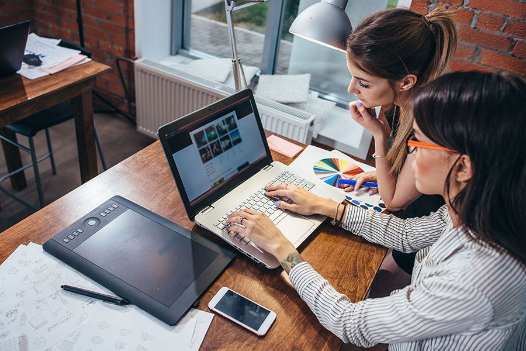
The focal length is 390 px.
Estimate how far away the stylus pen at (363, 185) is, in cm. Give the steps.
Edges: (338, 180), (377, 186)
Actual size across the line of sight ≈ 13.3 cm
Apparent size = √((377 − 338)² + (186 − 180)²) = 39 px
Depth = focal length × actual size ÷ apparent size = 390 × 13.3 ÷ 39 = 133.0 cm
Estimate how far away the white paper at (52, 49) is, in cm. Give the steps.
Edges: (29, 34), (77, 55)
Actual size across the line of sight ≈ 25.7 cm
Apparent size = √((77 − 29)² + (55 − 34)²) = 52 px
Depth = focal length × actual size ÷ apparent size = 390 × 25.7 ÷ 52 = 192.8 cm
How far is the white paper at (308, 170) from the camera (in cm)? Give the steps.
Edges: (291, 162), (385, 209)
Actual size across the line of sight ≈ 36.1 cm
Apparent size = √((385 − 291)² + (209 − 162)²) = 105 px
Depth = focal length × actual size ÷ apparent size = 390 × 36.1 ÷ 105 = 134.1 cm
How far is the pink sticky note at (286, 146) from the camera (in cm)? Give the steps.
Edges: (266, 138), (299, 152)
Actual size across the line of sight ≈ 13.5 cm
Apparent size = √((299 − 266)² + (152 − 138)²) = 36 px
Depth = focal length × actual size ÷ apparent size = 390 × 13.5 ÷ 36 = 146.2 cm
